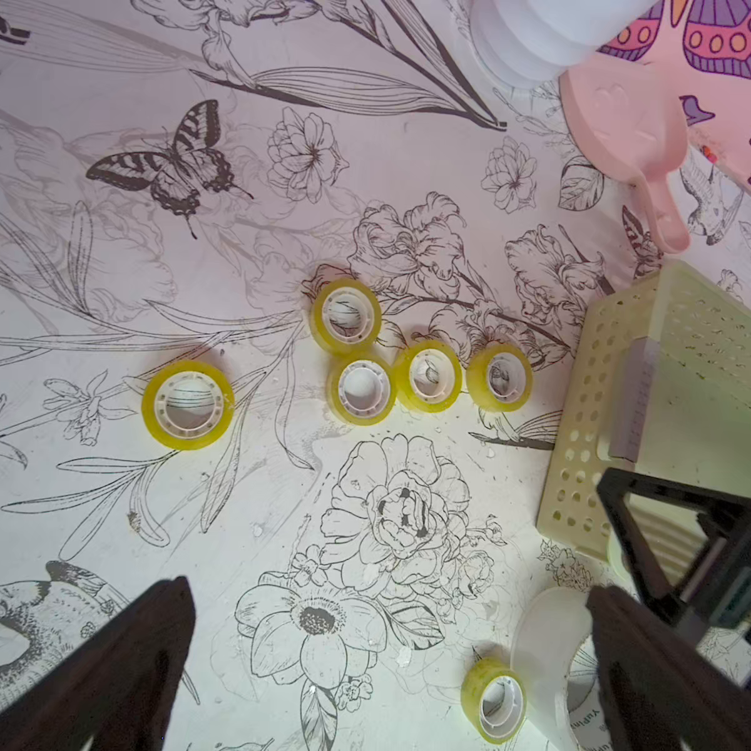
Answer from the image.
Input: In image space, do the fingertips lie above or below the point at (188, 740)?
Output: Above.
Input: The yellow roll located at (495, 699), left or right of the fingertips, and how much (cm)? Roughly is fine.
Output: Right 7 cm.
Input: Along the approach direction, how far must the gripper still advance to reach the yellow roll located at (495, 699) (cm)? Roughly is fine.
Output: 10 cm.
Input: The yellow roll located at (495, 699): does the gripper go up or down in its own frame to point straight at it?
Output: Down.
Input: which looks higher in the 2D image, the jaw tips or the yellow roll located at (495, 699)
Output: The jaw tips.
